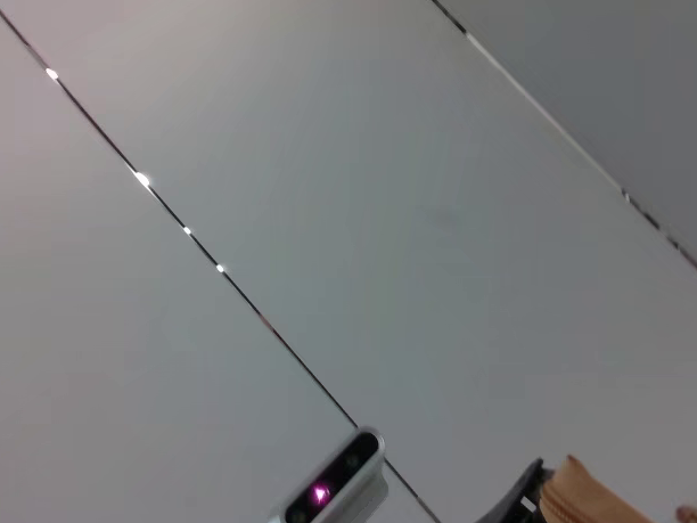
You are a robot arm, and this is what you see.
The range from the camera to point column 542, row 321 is 79.8 cm.
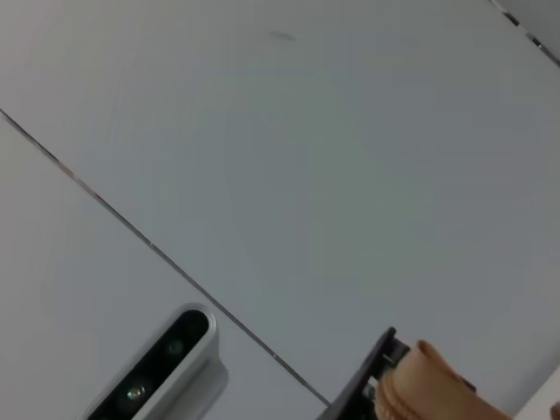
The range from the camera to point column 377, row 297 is 72.5 cm.
